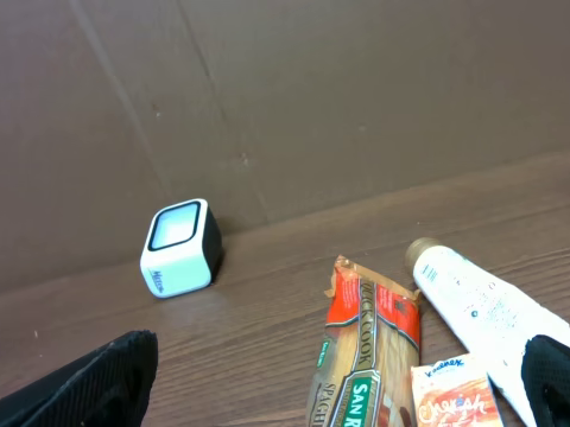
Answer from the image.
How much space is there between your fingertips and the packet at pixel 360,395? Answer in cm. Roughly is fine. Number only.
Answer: 16
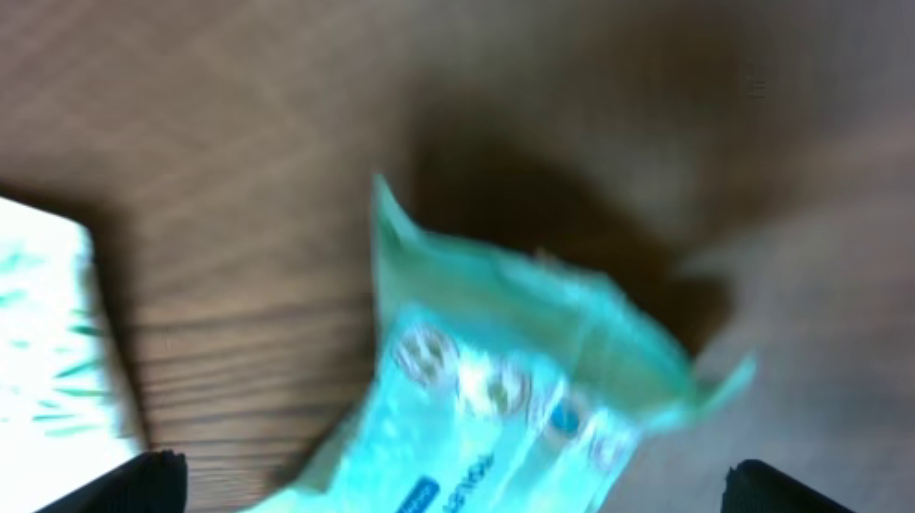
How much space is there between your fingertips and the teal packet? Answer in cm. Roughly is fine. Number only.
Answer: 4
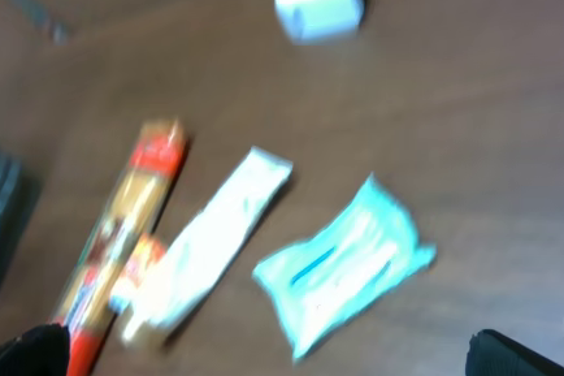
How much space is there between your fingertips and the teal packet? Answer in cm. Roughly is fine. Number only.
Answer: 23
